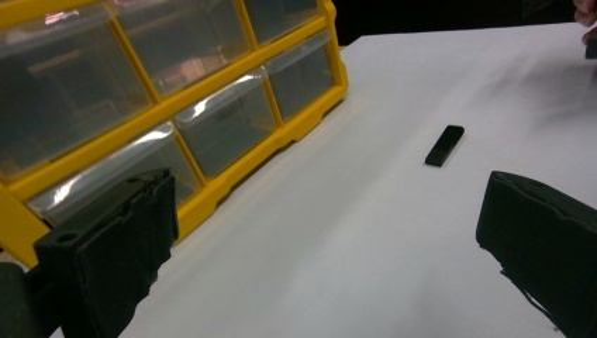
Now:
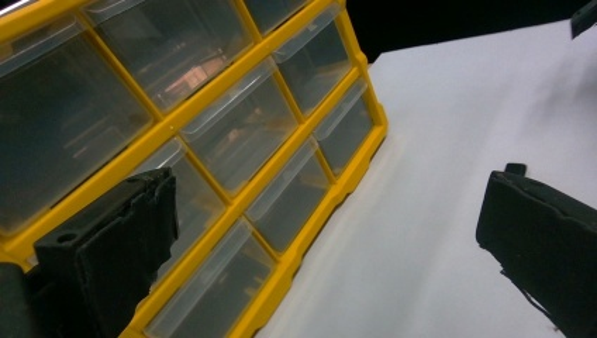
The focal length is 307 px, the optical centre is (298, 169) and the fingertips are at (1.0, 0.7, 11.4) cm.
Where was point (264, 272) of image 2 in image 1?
[185, 192]
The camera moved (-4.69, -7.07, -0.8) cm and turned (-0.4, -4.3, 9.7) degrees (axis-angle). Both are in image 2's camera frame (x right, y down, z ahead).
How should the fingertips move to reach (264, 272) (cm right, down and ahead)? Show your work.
Same point in image 1: (185, 192)
Lens distortion: small
With the camera's turn undone = (185, 192) rotated by (0.4, 4.3, -9.7) degrees = (216, 206)
Parallax in y = 206 − 272 = -66 px
Pixels from centre = 206 − 169 = 37 px
Depth = (focal length × move down − pixels from centre × move ahead) ÷ parallax = (307 × (-7.07) − 37 × (-0.8)) ÷ (-66) = (-2170.49 − (-29.6)) ÷ (-66) = -2140.89 ÷ (-66) = 32.4 cm
Right of the camera = (x − centre x) × depth ÷ focal length = (264 − 298) × 32.4 ÷ 307 = -3.6 cm
Down from the camera = (y − centre y) × depth ÷ focal length = (272 − 169) × 32.4 ÷ 307 = 10.9 cm
Offset = (right, down, depth) − fingertips = (-3.6, 10.9, 32.4) − (1.0, 0.7, 11.4) = (-4.6, 10.2, 21.0) cm
Between the fingers? no
